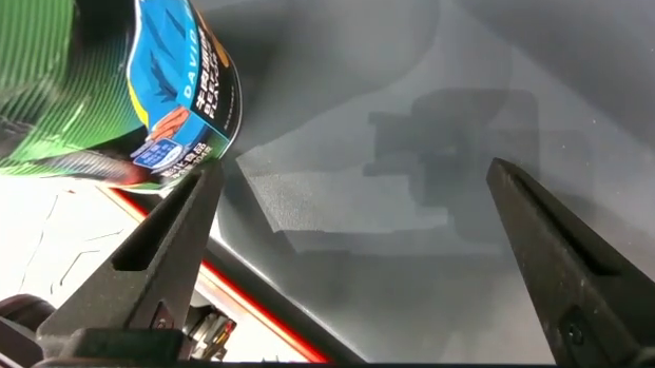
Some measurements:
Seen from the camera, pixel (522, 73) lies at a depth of 143 mm.
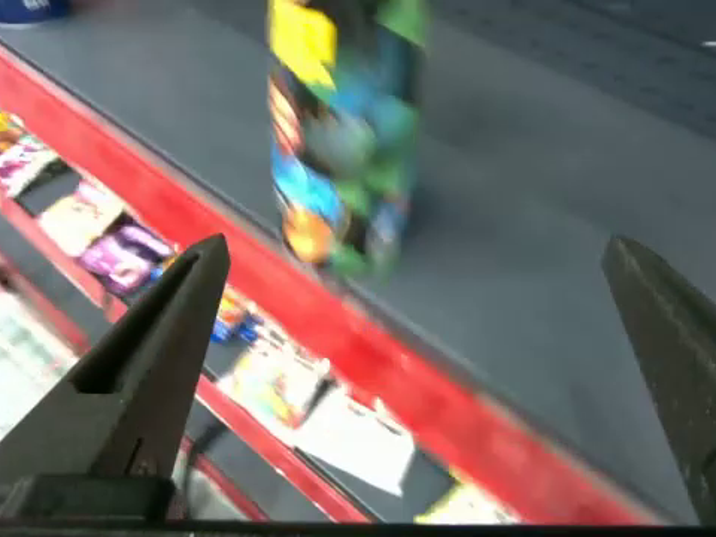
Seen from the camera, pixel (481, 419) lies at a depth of 219 mm.
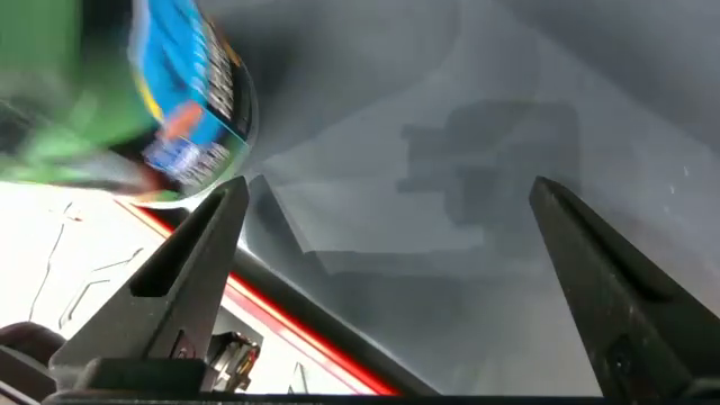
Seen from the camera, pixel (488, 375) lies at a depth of 136 mm.
